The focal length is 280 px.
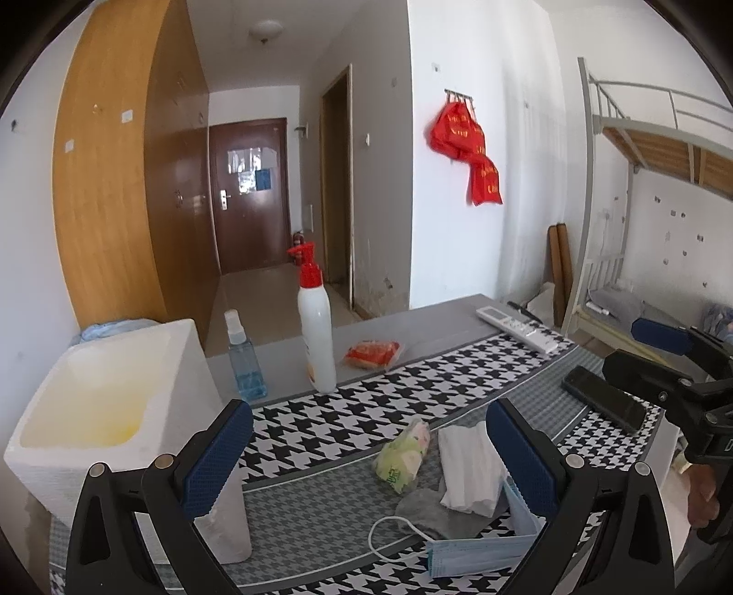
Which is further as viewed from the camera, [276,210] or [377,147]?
[276,210]

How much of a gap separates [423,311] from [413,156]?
0.974 meters

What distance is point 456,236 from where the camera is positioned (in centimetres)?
148.1

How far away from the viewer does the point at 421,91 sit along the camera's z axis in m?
1.041

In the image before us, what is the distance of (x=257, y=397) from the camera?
14.12 inches

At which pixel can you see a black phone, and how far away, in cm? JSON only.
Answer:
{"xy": [603, 405], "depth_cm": 28.7}

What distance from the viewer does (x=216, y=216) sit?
9.926ft

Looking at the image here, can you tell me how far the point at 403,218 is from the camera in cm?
140.1

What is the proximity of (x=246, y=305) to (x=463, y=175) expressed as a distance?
211.0 cm

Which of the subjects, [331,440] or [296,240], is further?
[296,240]

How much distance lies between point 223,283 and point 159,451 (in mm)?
3414

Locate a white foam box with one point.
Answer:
[106,403]

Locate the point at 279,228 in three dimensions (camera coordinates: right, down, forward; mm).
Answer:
(-1177, -1188, 3455)

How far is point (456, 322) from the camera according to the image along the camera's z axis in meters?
0.550

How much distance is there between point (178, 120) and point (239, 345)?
199.3 cm

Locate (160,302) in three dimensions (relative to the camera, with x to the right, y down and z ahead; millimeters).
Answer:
(-974, -75, 1058)

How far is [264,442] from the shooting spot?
11.44 inches

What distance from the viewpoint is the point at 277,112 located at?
109.09 inches
